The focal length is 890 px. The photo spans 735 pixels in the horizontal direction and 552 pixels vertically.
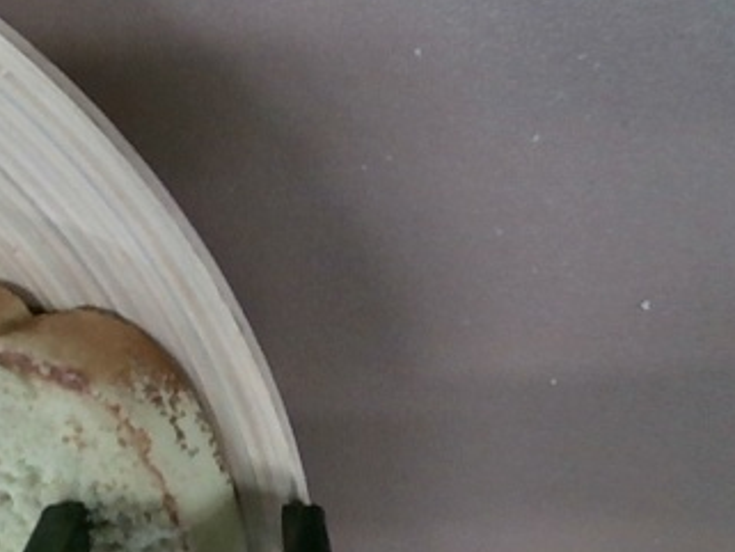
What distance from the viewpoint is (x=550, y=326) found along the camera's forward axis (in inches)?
7.48

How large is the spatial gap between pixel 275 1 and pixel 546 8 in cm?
5.1

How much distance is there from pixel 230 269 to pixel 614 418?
8.7 cm

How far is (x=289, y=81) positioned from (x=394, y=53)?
0.069ft

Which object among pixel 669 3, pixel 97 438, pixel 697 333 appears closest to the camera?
pixel 97 438

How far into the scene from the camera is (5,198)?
15.0 centimetres

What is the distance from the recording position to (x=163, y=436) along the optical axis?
0.149 m

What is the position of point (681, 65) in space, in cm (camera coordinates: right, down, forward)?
(5.8, -4.0, 17.5)

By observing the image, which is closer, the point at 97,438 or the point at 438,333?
the point at 97,438

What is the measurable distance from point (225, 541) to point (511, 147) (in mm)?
92

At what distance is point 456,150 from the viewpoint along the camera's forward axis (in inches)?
7.00

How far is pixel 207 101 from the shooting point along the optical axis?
0.566 ft

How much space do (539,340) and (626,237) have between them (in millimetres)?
27

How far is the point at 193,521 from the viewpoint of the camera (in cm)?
15.4

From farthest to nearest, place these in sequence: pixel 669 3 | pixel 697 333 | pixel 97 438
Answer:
pixel 697 333 → pixel 669 3 → pixel 97 438

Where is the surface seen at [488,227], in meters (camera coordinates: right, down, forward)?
(0.024, -0.010, 0.183)

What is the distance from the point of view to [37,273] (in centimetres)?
15.6

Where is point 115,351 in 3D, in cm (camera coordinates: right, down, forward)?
(-4.3, 1.3, 14.8)

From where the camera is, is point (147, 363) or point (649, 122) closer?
point (147, 363)

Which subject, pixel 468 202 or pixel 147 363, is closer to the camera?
pixel 147 363

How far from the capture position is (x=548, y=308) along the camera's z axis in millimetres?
189

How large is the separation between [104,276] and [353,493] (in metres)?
0.080

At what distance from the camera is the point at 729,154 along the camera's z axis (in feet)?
0.592
